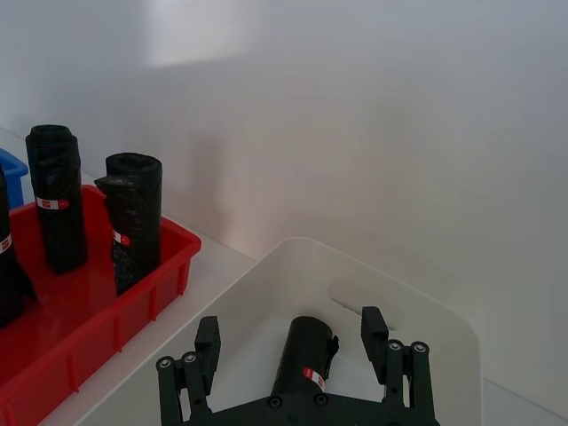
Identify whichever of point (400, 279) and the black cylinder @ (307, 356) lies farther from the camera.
point (400, 279)
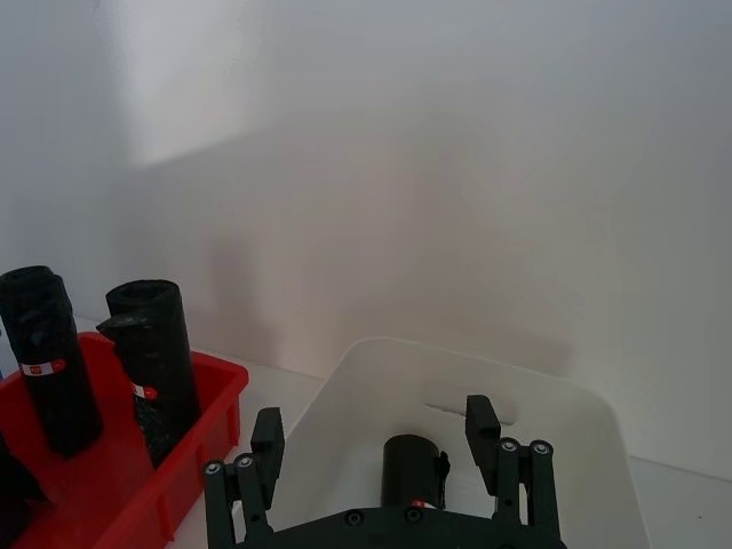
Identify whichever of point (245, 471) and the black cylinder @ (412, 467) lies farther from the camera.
black cylinder @ (412, 467)
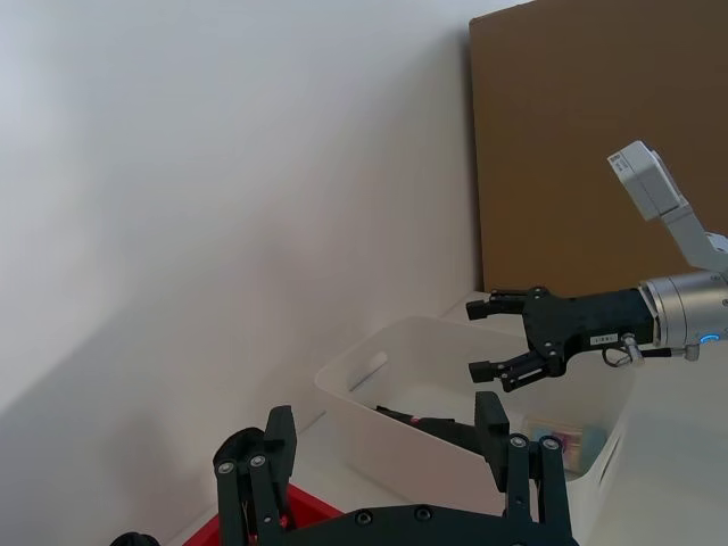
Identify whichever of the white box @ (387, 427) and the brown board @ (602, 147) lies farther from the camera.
brown board
